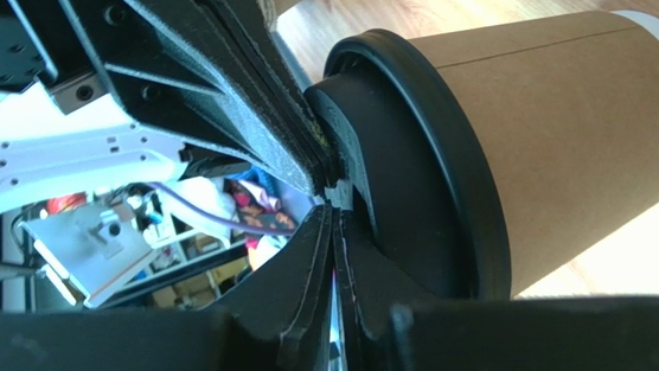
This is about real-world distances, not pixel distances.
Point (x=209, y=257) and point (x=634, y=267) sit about 460.3 centimetres from each other.
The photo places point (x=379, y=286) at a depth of 8.6 centimetres.
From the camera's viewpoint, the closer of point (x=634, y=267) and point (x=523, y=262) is point (x=523, y=262).
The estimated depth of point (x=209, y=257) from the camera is 460.2 centimetres.
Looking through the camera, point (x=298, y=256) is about 10.1 centimetres away.
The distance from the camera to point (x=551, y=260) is 12.4 centimetres.
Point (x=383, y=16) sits 31.5 centimetres from the camera.
